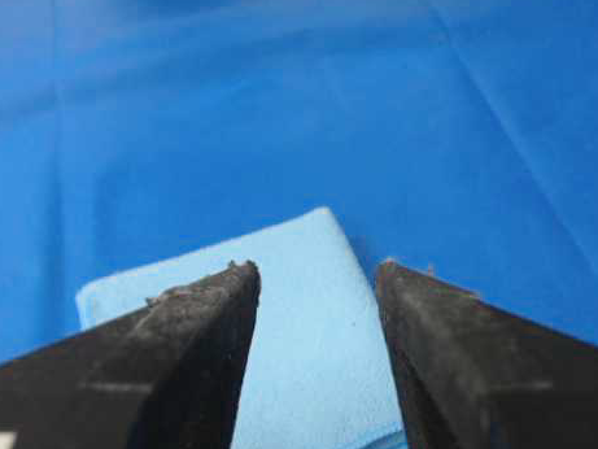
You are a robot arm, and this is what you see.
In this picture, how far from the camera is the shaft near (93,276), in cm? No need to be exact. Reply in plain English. I don't see the shaft anywhere in the frame.
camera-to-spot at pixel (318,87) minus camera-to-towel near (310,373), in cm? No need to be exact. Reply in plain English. The spot at pixel (318,87) sits deeper in the scene than the towel near (310,373), by 20 centimeters.
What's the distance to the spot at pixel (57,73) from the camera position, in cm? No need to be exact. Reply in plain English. The camera is separated from the spot at pixel (57,73) by 63 centimeters.
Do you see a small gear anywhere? no
